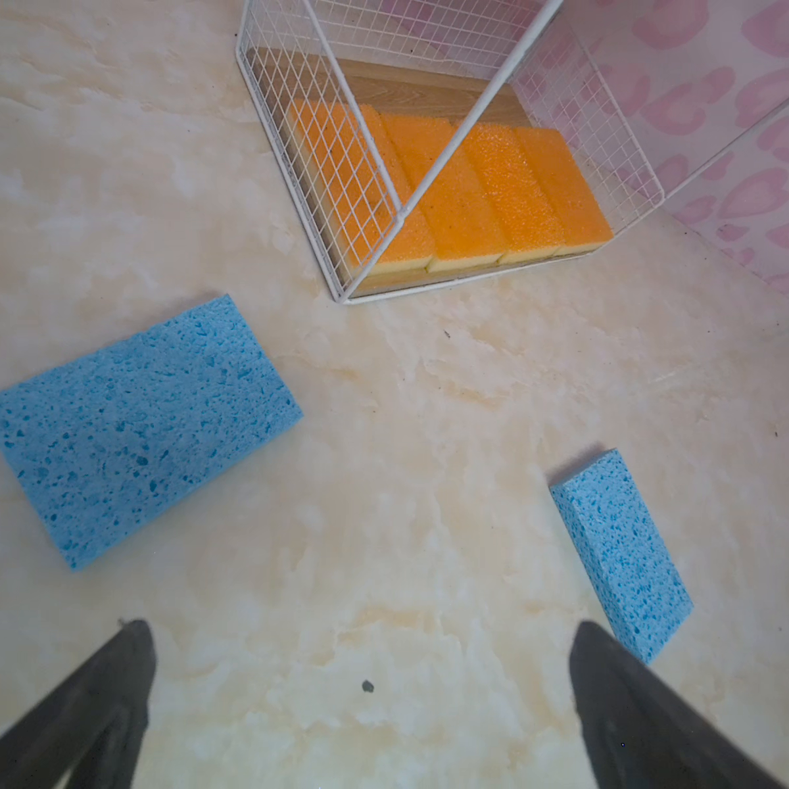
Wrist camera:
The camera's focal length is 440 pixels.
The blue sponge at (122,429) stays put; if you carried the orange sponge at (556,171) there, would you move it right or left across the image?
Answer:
Left
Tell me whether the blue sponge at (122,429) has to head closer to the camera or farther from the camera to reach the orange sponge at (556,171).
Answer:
Farther
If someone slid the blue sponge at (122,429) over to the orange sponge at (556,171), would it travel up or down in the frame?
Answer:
Up
